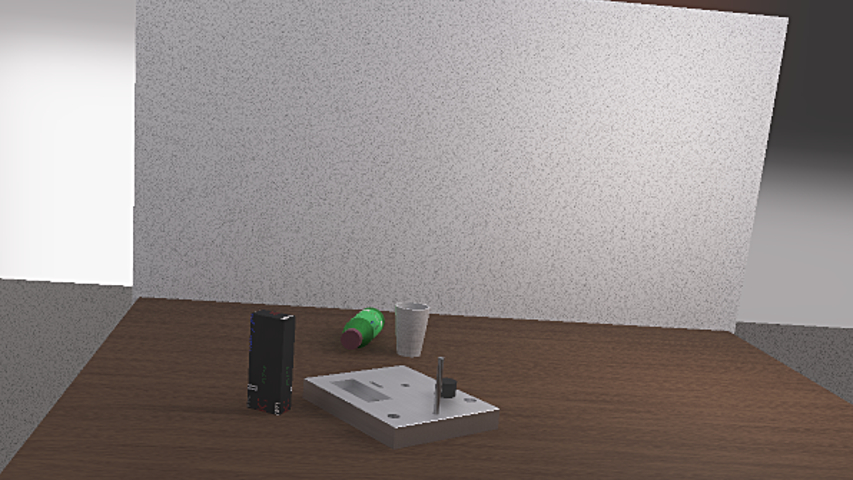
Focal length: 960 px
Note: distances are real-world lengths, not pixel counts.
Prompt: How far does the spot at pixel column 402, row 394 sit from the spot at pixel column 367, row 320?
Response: 31cm

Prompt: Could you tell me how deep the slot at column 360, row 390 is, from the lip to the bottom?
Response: 1cm

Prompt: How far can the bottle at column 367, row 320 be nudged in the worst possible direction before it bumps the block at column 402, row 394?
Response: 14cm

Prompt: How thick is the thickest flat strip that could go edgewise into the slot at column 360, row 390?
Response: 4cm

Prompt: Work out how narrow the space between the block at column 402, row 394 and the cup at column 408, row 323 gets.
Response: 13cm

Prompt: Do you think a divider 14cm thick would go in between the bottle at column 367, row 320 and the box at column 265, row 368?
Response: yes

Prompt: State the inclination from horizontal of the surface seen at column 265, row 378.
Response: 90°

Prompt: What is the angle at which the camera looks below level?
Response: 9°

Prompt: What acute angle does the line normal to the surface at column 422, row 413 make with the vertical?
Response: 0°

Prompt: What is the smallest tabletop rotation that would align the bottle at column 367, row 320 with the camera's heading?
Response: 9°

